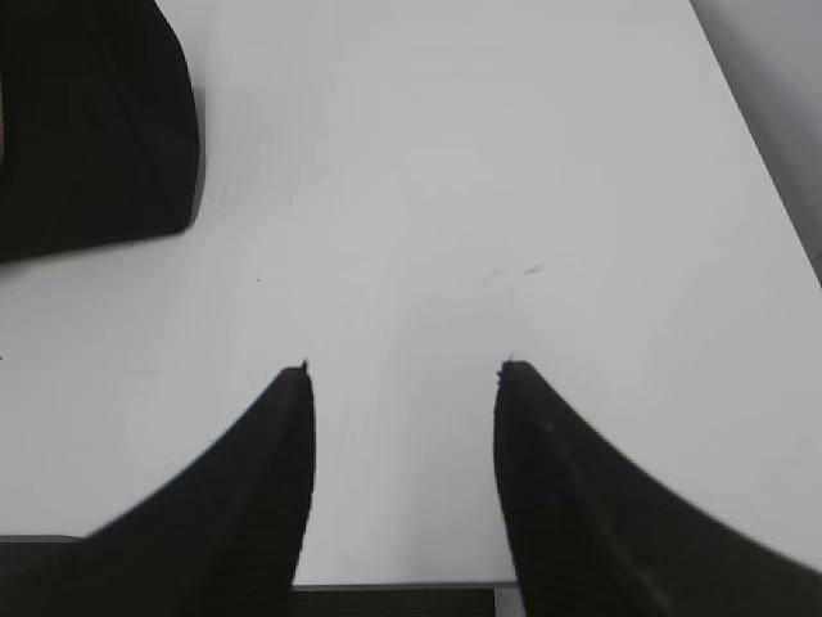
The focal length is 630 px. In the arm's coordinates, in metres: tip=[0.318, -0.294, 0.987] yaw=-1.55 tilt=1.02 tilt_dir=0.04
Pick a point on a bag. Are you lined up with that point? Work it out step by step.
Bag: pixel (90, 116)
Going straight down, the gripper lands at: (414, 591)
Offset right in the image ≈ -0.167 m
Offset up in the image ≈ 0.217 m
Image right, in the arm's axes = (cos(yaw), sin(yaw)) = (cos(-1.55), sin(-1.55)) = (0.021, -1.000)
Image up, in the arm's axes = (-sin(yaw), cos(yaw)) = (1.000, 0.021)
Move = offset right × image right + offset up × image up = -0.167 × (0.021, -1.000) + 0.217 × (1.000, 0.021) = (0.213, 0.172) m
New position = tip + move = (0.318, -0.294) + (0.213, 0.172) = (0.531, -0.122) m
Length of the move = √(0.213² + 0.172²) = 0.274 m
Lined up (within 0.02 m)? 0.274 ≥ 0.02, so no
